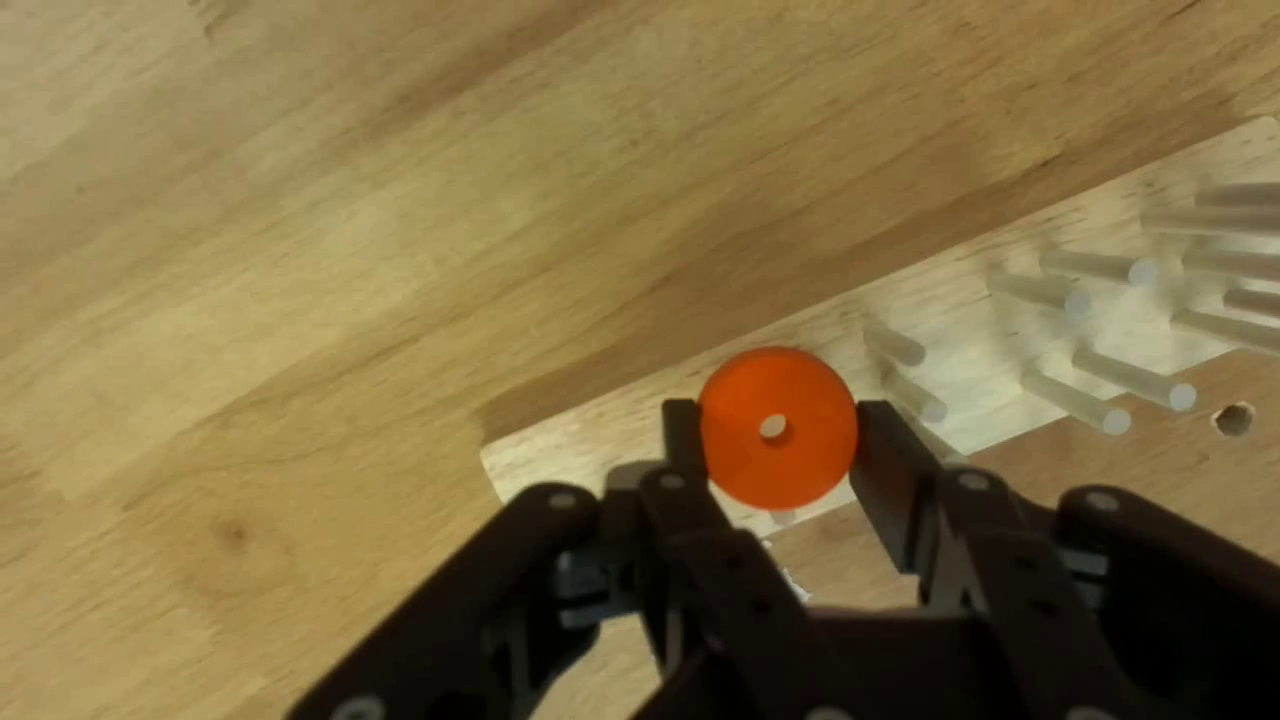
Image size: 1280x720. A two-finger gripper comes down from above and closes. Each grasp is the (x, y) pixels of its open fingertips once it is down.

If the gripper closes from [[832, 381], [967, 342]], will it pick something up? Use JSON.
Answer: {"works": true}

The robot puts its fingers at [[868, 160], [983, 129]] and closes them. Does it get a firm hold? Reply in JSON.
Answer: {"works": false, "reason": "misses"}

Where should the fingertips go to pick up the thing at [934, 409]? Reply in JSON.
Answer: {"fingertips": [[844, 372], [956, 362]]}

